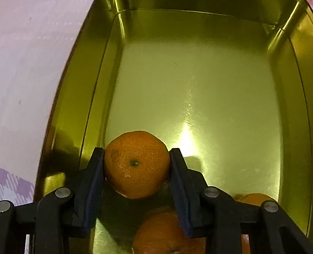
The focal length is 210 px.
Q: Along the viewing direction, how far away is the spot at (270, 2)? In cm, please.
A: 13.6 centimeters.
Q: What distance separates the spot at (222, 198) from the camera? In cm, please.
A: 7.8 centimeters.
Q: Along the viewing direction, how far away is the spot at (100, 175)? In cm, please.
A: 9.9 centimeters.
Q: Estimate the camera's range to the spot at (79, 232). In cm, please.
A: 6.5 centimeters.
